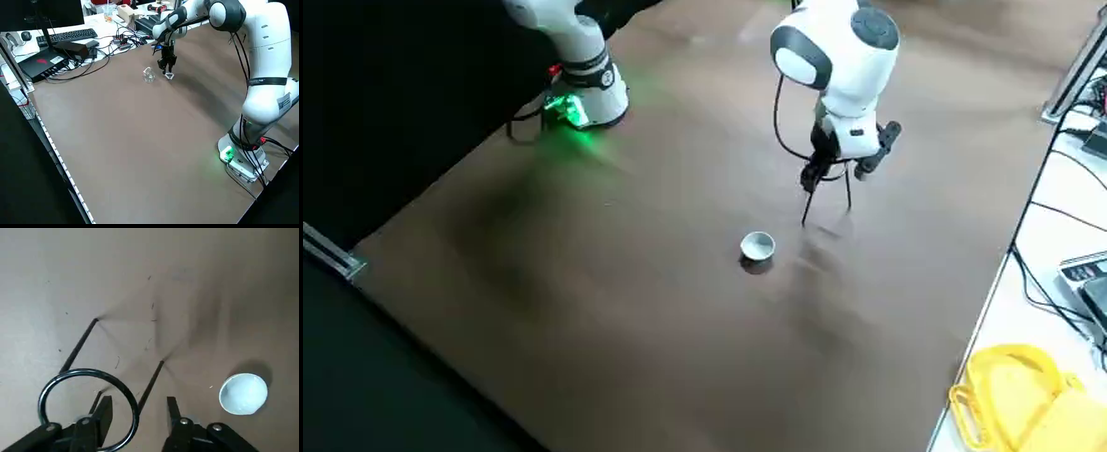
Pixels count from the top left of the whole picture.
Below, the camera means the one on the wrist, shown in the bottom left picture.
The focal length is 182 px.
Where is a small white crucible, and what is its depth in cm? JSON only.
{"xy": [243, 393], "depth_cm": 26.7}
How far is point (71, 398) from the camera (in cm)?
28.3
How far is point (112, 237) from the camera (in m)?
0.219
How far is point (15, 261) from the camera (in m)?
0.229
